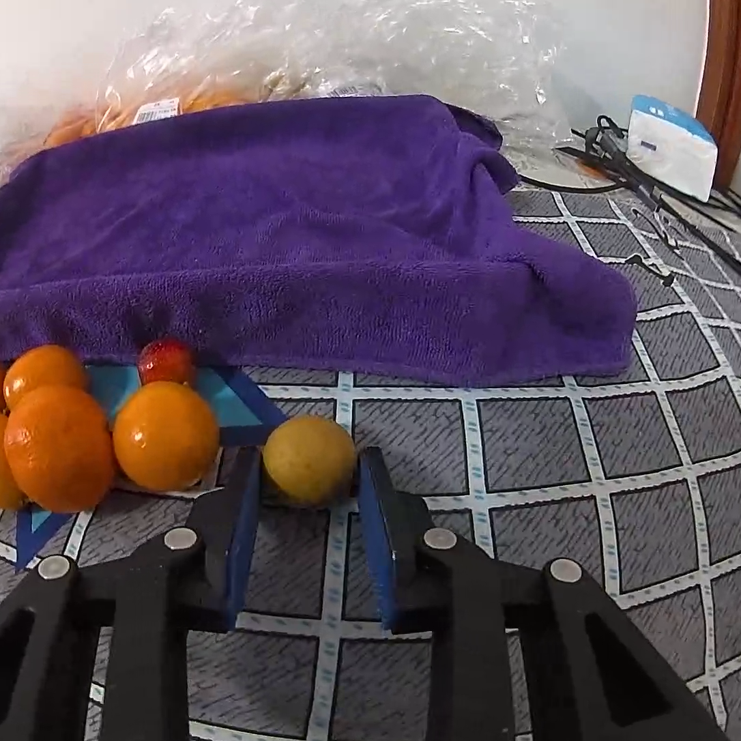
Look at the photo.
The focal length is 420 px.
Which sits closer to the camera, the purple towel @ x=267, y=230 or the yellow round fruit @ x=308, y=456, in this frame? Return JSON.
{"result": "yellow round fruit"}
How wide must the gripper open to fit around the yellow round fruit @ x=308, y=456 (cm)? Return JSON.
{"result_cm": 2.5}
